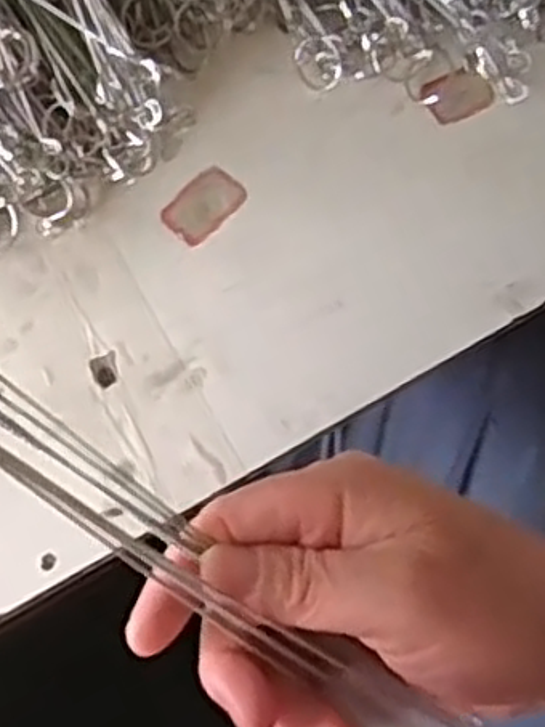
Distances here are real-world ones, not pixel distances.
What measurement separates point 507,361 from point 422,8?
0.162 m

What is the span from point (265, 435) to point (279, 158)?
12.3 centimetres

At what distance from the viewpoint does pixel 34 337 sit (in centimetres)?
39.9

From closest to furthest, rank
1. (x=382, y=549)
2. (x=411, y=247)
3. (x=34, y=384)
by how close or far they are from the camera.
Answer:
(x=382, y=549), (x=34, y=384), (x=411, y=247)

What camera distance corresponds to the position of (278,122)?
44.1cm

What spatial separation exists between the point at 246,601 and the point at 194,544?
0.078ft

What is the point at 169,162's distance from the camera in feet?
1.414

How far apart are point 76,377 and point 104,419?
0.80 inches

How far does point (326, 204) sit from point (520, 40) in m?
0.112

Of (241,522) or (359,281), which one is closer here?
(241,522)

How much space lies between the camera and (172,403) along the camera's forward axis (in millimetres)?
401

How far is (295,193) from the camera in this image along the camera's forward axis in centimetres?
43.4

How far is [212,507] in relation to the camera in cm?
33.2

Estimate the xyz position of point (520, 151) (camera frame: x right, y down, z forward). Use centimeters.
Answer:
(11.0, -9.5, 45.4)

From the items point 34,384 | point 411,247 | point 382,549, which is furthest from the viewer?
point 411,247

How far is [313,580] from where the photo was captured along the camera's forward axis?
12.45 inches

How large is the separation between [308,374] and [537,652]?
0.142m

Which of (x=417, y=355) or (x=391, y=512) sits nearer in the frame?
(x=391, y=512)

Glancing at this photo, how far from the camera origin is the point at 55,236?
41.3 centimetres

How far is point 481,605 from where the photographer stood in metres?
0.304

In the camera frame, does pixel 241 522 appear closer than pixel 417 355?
Yes

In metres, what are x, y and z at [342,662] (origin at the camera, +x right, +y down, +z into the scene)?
(0.021, 0.092, 0.333)

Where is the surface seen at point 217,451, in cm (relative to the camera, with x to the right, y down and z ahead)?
(-2.2, 3.3, 39.6)
